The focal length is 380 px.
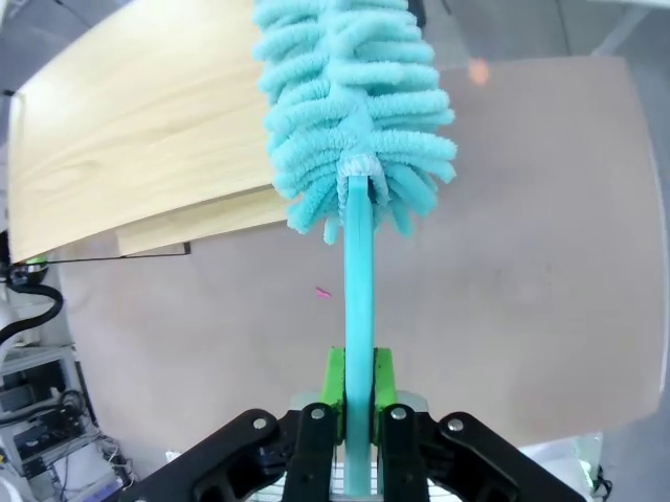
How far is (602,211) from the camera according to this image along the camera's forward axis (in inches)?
16.52

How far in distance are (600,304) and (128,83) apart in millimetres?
605

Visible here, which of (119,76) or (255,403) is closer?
(119,76)

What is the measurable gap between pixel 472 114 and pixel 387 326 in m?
0.329

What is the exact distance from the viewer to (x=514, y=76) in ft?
1.478

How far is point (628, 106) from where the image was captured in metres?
0.385

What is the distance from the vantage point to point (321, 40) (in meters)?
0.129

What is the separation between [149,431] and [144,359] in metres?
0.187

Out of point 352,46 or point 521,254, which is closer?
point 352,46

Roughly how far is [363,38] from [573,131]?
1.495 feet

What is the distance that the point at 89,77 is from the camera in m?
0.293

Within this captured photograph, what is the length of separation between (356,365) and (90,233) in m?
0.298

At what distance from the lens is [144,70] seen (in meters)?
0.263

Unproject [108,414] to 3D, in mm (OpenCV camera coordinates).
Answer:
(-570, 397, 832)

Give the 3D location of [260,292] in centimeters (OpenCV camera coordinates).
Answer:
(-11.1, 4.9, 62.8)

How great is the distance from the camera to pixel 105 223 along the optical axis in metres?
0.296

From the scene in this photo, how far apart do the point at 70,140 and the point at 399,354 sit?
0.504 meters

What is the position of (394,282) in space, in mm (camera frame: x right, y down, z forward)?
(97, 29, 543)

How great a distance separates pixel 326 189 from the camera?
13.5cm

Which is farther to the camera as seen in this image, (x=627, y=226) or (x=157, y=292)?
(x=157, y=292)

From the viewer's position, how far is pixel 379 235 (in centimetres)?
54.5

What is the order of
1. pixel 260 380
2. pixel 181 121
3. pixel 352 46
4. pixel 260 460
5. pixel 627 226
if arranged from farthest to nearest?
pixel 260 380 → pixel 627 226 → pixel 181 121 → pixel 352 46 → pixel 260 460

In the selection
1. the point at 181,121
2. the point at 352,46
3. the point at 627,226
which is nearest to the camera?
the point at 352,46
